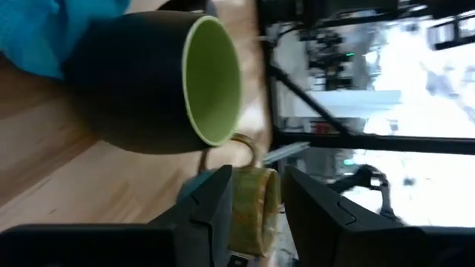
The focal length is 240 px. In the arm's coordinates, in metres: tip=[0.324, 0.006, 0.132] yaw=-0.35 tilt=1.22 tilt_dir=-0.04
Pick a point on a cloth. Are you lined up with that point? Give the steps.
Cloth: pixel (55, 23)
Going straight down, the gripper lands at: (51, 159)
Error right in the picture ≈ -0.007 m
Error up in the picture ≈ 0.085 m
Picture right, in the arm's axes = (cos(yaw), sin(yaw)) = (cos(-0.35), sin(-0.35)) = (0.939, -0.343)
Picture up, in the arm's axes = (-sin(yaw), cos(yaw)) = (0.343, 0.939)
Move = error right * picture right + error up * picture up = -0.007 * (0.939, -0.343) + 0.085 * (0.343, 0.939) = (0.023, 0.082) m
Goal = tip + move = (0.324, 0.006) + (0.023, 0.082) = (0.347, 0.088) m
Distance to move = sqrt(0.023^2 + 0.082^2) = 0.085 m
Lined up (within 0.02 m)? 0.085 >= 0.02, so no
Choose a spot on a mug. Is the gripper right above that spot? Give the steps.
Mug: pixel (151, 67)
Going straight down, the gripper lands at: (51, 159)
Error right in the picture ≈ 0.006 m
Error up in the picture ≈ 0.056 m
Picture right, in the arm's axes = (cos(yaw), sin(yaw)) = (cos(-0.35), sin(-0.35)) = (0.939, -0.343)
Picture up, in the arm's axes = (-sin(yaw), cos(yaw)) = (0.343, 0.939)
Move = error right * picture right + error up * picture up = 0.006 * (0.939, -0.343) + 0.056 * (0.343, 0.939) = (0.025, 0.051) m
Goal = tip + move = (0.324, 0.006) + (0.025, 0.051) = (0.349, 0.057) m
Distance to move = sqrt(0.025^2 + 0.051^2) = 0.057 m
Lined up (within 0.02 m)? 0.057 >= 0.02, so no
